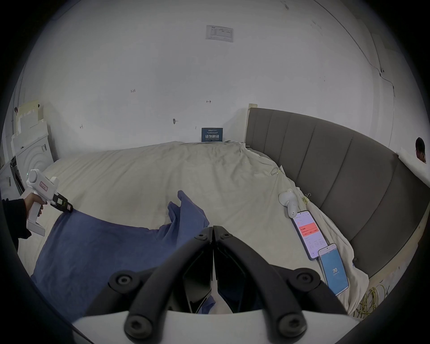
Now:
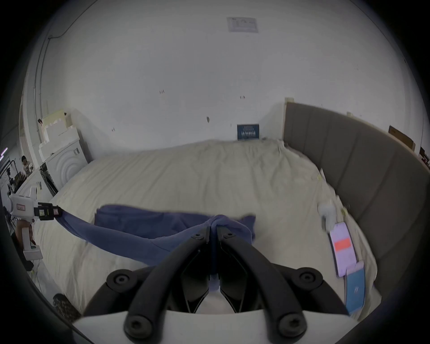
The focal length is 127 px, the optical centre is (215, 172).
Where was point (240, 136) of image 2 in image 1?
[204, 139]
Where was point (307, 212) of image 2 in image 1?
[268, 202]
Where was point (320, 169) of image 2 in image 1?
[279, 166]
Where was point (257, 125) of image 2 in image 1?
[221, 128]
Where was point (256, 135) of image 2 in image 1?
[219, 138]
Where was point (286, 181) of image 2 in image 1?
[246, 176]
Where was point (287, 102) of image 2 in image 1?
[250, 107]
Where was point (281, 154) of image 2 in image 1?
[242, 154]
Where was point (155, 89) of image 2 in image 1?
[127, 87]
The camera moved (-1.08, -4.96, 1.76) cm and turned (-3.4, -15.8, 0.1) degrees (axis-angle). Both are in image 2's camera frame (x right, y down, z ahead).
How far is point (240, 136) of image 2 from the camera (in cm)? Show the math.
Same point in image 1: (204, 139)
Lens distortion: small
Corrected for the turn = (204, 139) rotated by (3.4, 15.8, -0.1) degrees = (239, 130)
Disparity in y = 130 - 136 = -6 px, too small to triangulate
Depth ≈ 97.9 cm
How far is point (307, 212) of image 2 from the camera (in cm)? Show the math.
Same point in image 1: (268, 202)
Lens distortion: too large to triangulate
Depth ≈ 31.7 cm
